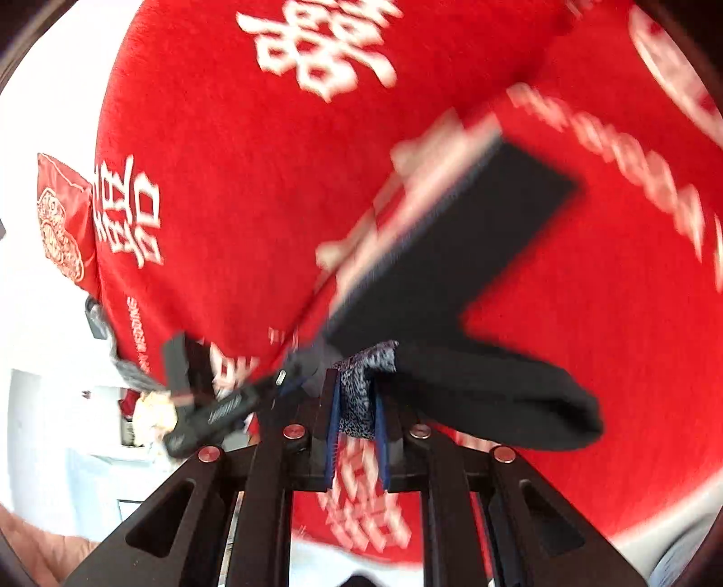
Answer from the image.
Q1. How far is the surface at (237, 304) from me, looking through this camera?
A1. The depth is 21.3in.

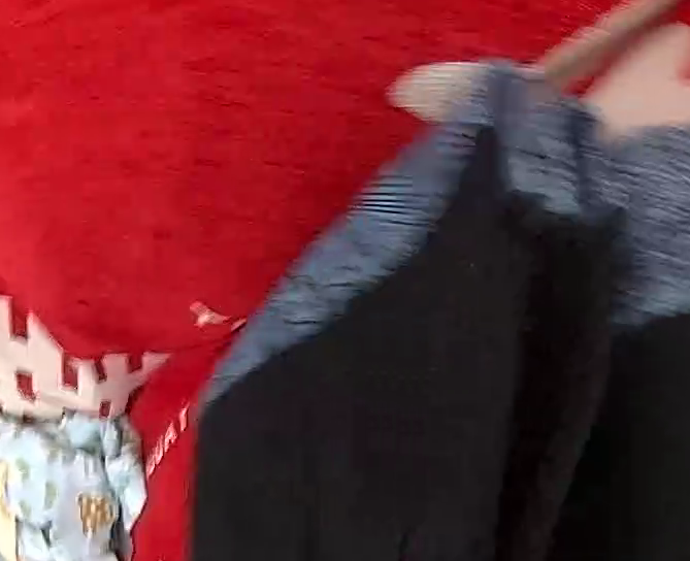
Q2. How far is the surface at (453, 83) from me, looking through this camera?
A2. The depth is 8.9in.

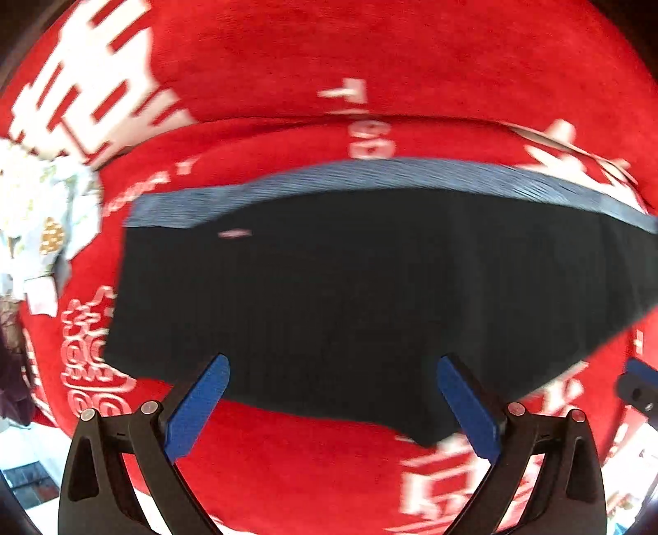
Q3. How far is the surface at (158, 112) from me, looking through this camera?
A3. The depth is 7.9in.

